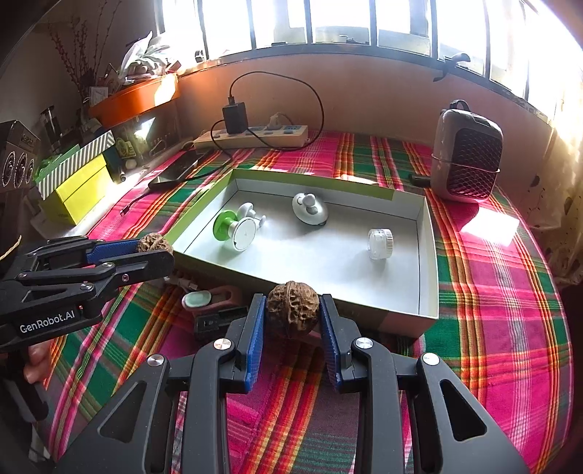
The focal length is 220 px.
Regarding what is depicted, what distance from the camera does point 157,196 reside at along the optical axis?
0.323 m

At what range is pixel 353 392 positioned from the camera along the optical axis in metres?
0.065

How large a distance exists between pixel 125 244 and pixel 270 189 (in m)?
0.188

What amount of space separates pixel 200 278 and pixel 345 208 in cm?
17.5

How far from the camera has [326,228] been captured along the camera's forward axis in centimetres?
23.4

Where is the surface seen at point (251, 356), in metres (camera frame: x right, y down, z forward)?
(-0.014, 0.041, 0.074)

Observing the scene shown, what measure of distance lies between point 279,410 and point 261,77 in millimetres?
597

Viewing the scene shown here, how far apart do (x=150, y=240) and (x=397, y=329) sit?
18.8 cm

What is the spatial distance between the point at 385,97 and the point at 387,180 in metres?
0.246

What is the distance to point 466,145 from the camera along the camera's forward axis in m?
0.197

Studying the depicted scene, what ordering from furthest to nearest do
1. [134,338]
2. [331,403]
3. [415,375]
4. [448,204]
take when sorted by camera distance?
[448,204] → [134,338] → [331,403] → [415,375]

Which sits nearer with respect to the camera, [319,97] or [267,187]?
[267,187]

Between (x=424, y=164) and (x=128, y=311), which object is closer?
(x=128, y=311)

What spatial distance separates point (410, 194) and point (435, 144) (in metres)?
0.108

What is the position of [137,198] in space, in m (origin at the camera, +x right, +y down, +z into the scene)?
(-0.267, -0.081, 0.323)

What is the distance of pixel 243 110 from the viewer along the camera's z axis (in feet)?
1.370

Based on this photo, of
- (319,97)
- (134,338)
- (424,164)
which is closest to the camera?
(134,338)

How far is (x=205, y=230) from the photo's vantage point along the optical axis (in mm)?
246

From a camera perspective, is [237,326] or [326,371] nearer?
[237,326]

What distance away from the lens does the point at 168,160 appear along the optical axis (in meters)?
0.453

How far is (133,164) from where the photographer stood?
460 mm

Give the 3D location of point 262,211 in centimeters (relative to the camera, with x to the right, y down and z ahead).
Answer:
(-3.2, -3.9, 26.3)

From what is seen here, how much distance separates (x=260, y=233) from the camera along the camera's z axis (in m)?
0.236
